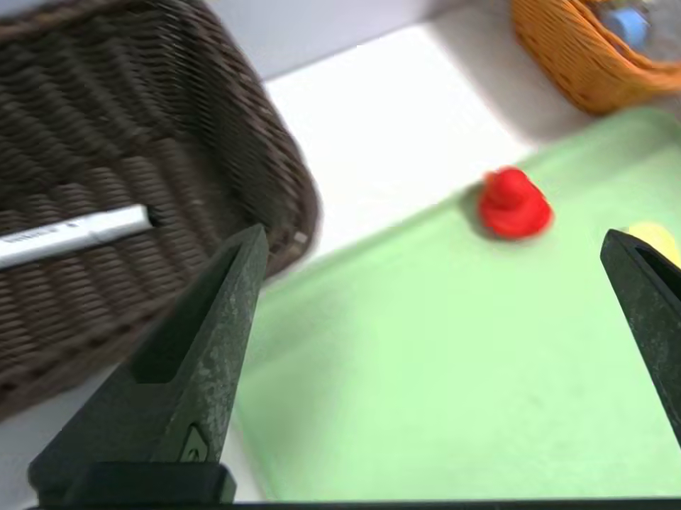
- need width of the duck
(a) 5 centimetres
(b) 23 centimetres
(c) 8 centimetres
(d) 13 centimetres
- (a)
- How far do you reckon the dark brown wicker basket near (91,127) is from the white marker near (48,239)?
(a) 8 centimetres
(b) 4 centimetres
- (a)
- What's the depth to the white marker?
(a) 27 centimetres
(b) 56 centimetres
- (a)
